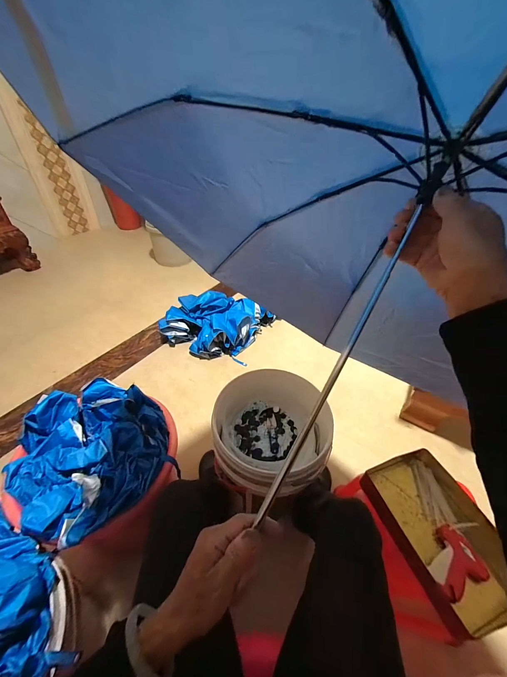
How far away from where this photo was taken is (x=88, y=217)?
90.52 inches

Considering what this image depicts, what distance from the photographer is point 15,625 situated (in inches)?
15.52

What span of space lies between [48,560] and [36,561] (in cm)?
3.6

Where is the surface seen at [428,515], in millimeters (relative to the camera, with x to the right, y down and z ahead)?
(411, 416, 626)

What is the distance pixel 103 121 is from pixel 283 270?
41.5cm

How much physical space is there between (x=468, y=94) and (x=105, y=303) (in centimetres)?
195.1

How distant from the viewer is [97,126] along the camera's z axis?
1.194 ft

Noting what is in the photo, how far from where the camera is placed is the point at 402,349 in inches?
24.25

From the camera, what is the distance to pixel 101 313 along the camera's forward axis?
5.828ft

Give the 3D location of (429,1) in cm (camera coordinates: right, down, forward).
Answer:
(16.3, -31.1, 24.6)

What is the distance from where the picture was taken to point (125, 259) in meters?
1.990

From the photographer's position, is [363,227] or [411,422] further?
[411,422]

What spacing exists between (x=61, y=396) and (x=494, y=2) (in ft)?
3.046

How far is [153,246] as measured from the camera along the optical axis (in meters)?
1.932

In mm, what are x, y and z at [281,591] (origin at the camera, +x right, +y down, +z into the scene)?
(80, 717, 755)

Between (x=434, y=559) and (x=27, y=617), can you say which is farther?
(x=434, y=559)

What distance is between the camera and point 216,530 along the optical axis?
281mm

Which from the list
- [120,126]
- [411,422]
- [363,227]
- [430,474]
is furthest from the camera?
[411,422]

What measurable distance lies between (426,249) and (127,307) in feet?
6.258

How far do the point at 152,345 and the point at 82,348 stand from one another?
0.653 meters

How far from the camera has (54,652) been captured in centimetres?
42.5

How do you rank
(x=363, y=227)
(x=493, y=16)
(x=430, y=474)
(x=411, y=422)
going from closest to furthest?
1. (x=493, y=16)
2. (x=363, y=227)
3. (x=430, y=474)
4. (x=411, y=422)

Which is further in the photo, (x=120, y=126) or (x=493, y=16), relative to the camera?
(x=120, y=126)
